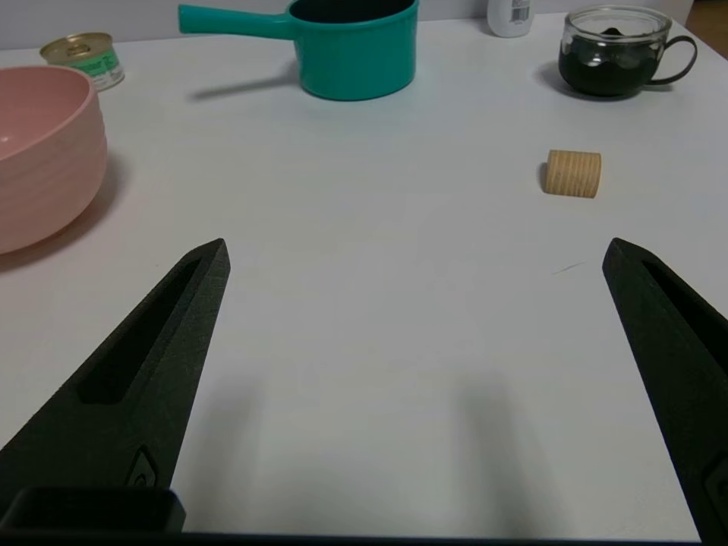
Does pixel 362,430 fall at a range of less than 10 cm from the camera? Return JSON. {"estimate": false}
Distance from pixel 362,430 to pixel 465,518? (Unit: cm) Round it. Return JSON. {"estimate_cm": 5}
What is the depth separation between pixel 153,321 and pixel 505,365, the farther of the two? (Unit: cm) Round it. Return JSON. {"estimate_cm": 12}
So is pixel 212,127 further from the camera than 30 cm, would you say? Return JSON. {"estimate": true}
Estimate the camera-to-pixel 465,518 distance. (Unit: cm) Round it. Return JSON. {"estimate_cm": 17}
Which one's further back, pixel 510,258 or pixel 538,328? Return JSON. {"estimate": "pixel 510,258"}
